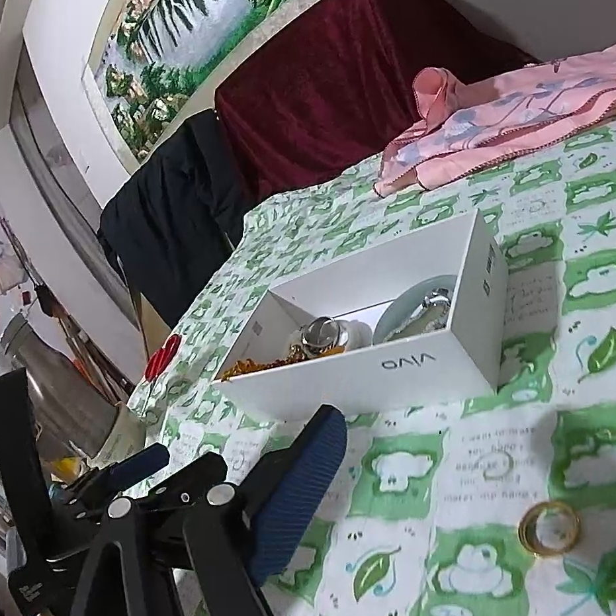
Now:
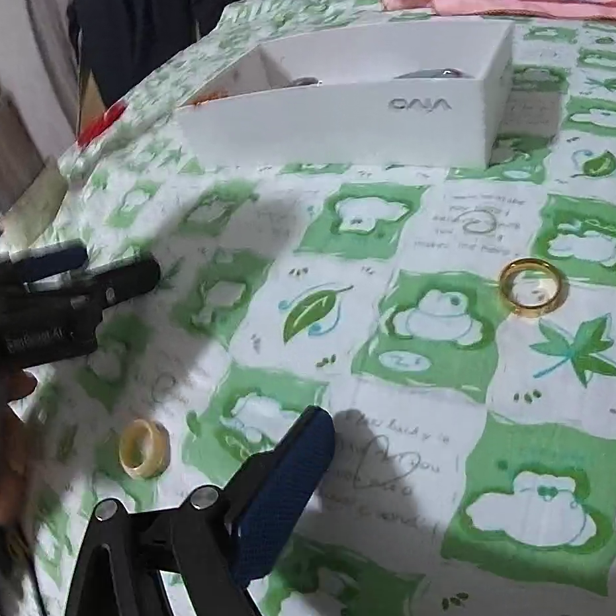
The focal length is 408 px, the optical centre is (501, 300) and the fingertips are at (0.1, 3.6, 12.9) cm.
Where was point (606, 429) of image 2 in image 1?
out of view
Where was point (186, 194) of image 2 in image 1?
[249, 451]
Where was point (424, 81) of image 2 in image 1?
[401, 342]
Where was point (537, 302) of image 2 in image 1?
[559, 543]
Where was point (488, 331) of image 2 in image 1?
[518, 580]
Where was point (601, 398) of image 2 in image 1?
out of view
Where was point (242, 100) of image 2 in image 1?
[264, 375]
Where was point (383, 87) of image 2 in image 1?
[371, 353]
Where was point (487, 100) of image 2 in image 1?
[468, 337]
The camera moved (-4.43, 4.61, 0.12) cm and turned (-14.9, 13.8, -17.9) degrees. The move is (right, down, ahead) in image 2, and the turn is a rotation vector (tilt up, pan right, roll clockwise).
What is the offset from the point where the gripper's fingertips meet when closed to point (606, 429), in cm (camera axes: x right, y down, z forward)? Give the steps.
In image 1: out of view, so can't triangulate
Depth by eye ≈ 10.9 cm
Right of the camera ≈ 3.0 cm
Down from the camera ≈ 3.7 cm
Offset = (right, down, depth) - fingertips = (3.0, 3.7, 10.9) - (0.1, 3.6, 12.9) = (2.9, 0.1, -2.0) cm
Between the fingers? maybe
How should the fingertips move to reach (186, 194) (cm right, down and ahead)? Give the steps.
In image 1: (249, 451)
Lens distortion: too large to triangulate
Depth by eye ≈ 18.0 cm
Right of the camera ≈ -18.5 cm
Down from the camera ≈ -6.3 cm
Offset = (right, down, depth) - fingertips = (-18.5, -6.3, 18.0) - (0.1, 3.6, 12.9) = (-18.6, -9.9, 5.1) cm
Between the fingers? no
